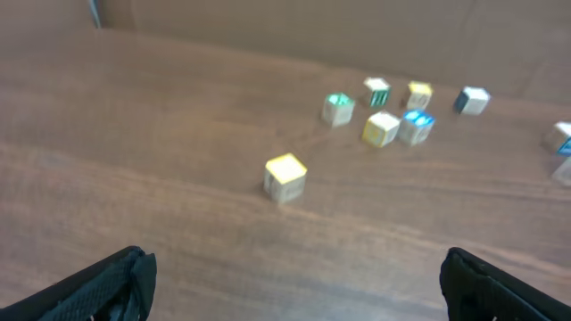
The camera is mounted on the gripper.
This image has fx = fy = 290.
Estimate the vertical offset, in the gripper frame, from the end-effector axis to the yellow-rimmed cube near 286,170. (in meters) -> Down by 0.055 m
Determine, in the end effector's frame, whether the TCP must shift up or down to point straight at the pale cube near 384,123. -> Down
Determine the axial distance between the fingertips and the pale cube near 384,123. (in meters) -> 0.270 m
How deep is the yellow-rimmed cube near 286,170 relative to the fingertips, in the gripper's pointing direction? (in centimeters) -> 17.1 cm
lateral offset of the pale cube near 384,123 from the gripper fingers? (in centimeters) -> Right by 12.0 cm
